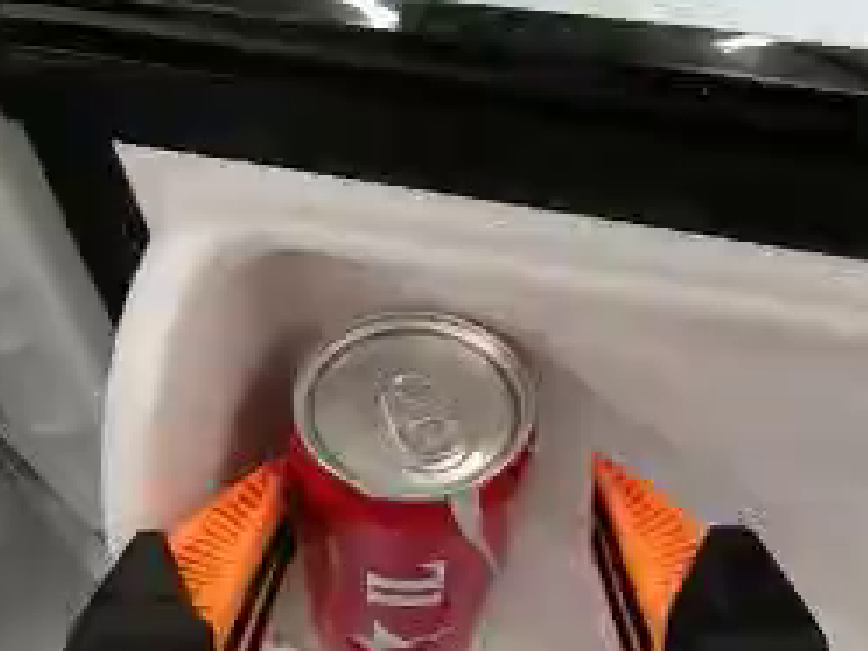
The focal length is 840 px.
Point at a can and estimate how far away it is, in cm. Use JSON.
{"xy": [414, 407], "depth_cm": 18.1}
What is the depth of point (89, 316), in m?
0.27
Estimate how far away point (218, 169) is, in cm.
18.0
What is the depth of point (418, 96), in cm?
15.8
